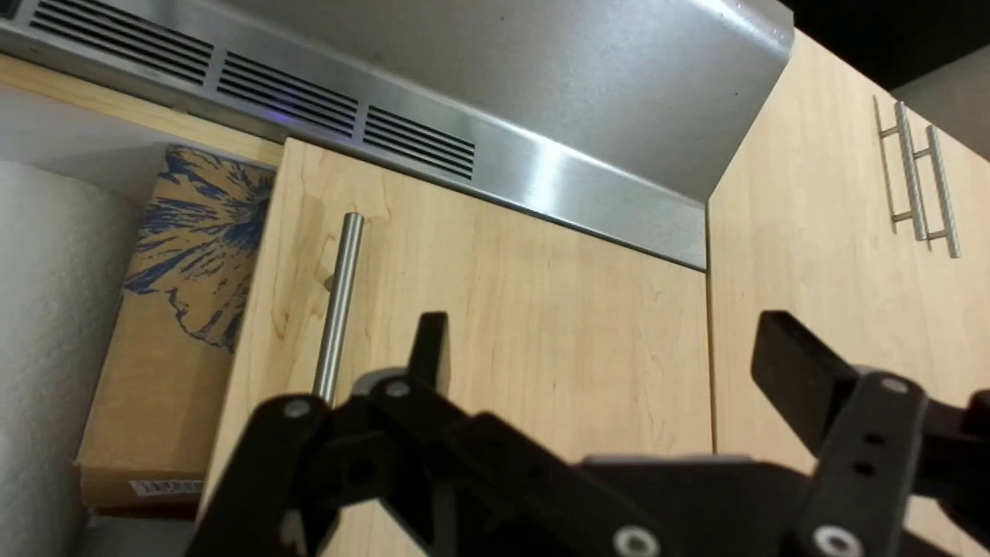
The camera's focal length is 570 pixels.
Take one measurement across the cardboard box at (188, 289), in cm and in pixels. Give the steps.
True size ≈ 22.4 cm
Endpoints: (130, 508), (223, 159)
Apparent size = sqrt((223 - 130)^2 + (508 - 159)^2) = 361 px
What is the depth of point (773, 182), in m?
0.612
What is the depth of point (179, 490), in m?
0.327
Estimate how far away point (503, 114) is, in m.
0.429
